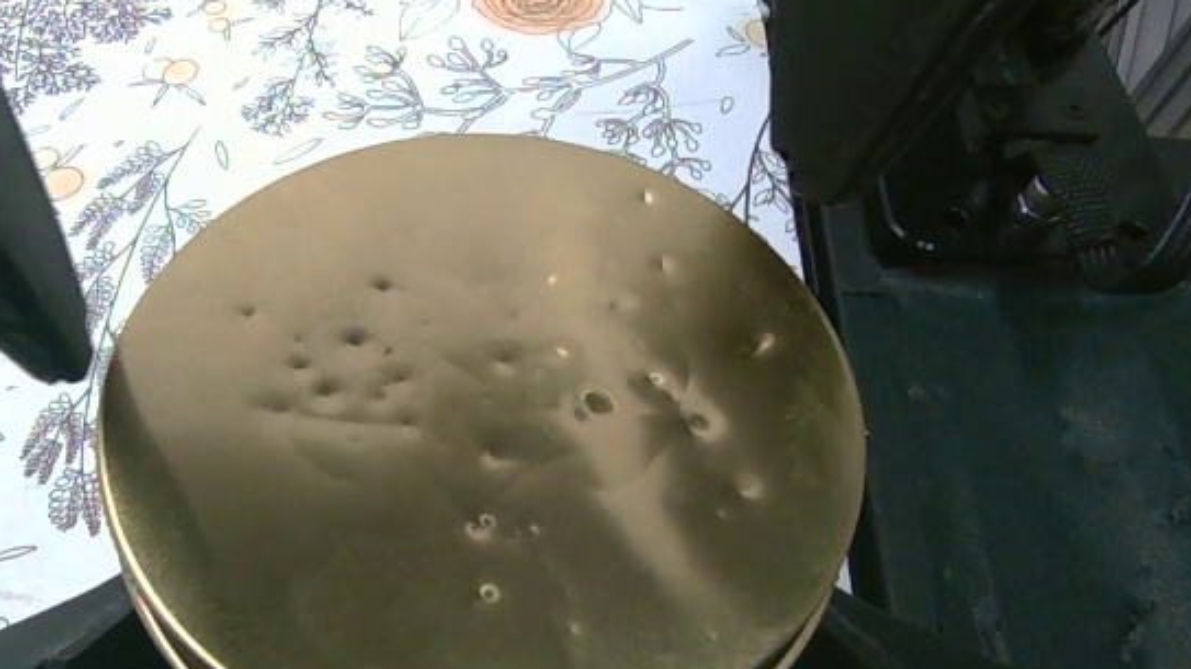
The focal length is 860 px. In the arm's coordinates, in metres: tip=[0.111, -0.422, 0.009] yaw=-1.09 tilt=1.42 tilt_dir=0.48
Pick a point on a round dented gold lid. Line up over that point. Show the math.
Round dented gold lid: at (483, 437)
Where the gripper would land: (479, 550)
Offset right in the picture ≈ 0.000 m
Offset up in the picture ≈ -0.013 m (measured parallel to the ground, though from here the point appears above the landing spot)
Picture right, in the arm's axes = (cos(yaw), sin(yaw)) = (cos(-1.09), sin(-1.09)) = (0.462, -0.887)
Picture up, in the arm's axes = (-sin(yaw), cos(yaw)) = (0.887, 0.462)
Move = offset right * picture right + offset up * picture up = 0.000 * (0.462, -0.887) + (-0.013) * (0.887, 0.462) = (-0.012, -0.006) m
Goal = tip + move = (0.111, -0.422) + (-0.012, -0.006) = (0.099, -0.428) m
Length of the move = sqrt((-0.012)^2 + (-0.006)^2) = 0.013 m
Lined up before the move (within 0.02 m)? 0.013 < 0.02, so yes
